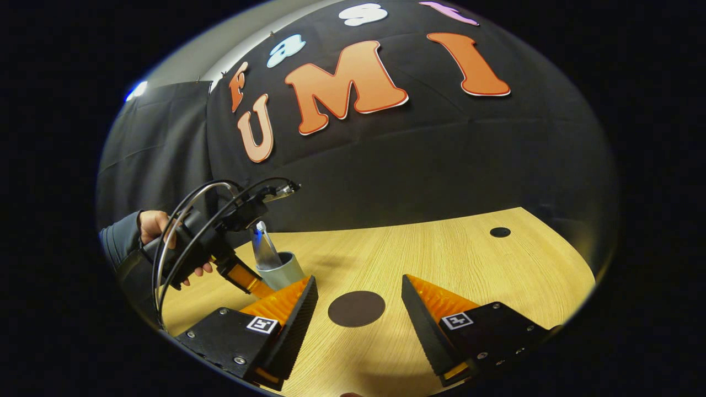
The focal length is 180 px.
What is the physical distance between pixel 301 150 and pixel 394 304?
55.4cm

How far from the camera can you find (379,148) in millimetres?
450

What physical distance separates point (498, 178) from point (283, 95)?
0.750 meters

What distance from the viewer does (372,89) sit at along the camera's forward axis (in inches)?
14.84

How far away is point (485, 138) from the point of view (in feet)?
1.043

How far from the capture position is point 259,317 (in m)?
0.065

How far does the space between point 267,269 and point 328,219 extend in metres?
0.379

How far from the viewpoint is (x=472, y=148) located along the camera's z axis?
34.7cm

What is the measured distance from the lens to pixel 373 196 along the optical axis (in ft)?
1.701

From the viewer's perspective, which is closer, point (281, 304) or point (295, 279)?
point (281, 304)

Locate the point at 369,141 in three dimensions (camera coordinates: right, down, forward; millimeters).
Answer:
(39, -191, 453)

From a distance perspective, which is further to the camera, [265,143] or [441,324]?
[265,143]

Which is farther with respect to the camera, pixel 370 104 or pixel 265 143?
pixel 265 143

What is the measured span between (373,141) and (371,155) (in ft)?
0.145

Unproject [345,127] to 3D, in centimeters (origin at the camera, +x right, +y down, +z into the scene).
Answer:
(-2.8, -24.9, 46.0)

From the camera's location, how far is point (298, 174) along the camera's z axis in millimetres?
599

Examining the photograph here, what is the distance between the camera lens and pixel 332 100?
43.3 centimetres

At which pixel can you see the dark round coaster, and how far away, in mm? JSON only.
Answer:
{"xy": [356, 307], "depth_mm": 216}
